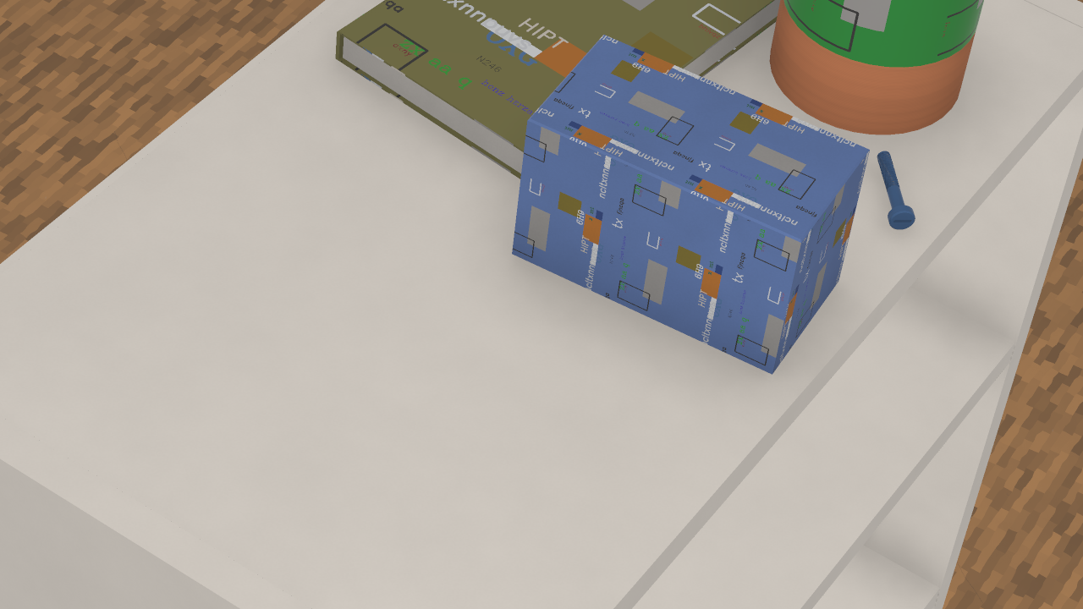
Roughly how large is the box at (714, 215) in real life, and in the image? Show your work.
Actual span ~ 14.5 cm
Endpoints: (526, 134), (840, 270)
Apparent span = sqrt((840 - 526)**2 + (270 - 134)**2) = 342 px
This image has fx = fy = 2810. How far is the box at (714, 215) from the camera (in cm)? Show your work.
Distance from the camera = focal length * actual span / apparent span = 2810 * 14.5 / 342 = 119.1 cm
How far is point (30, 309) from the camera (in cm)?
113.2
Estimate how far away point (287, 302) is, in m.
1.15
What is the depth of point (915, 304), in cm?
147.1
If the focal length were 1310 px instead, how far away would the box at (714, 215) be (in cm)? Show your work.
Distance from the camera = focal length * actual span / apparent span = 1310 * 14.5 / 342 = 55.5 cm
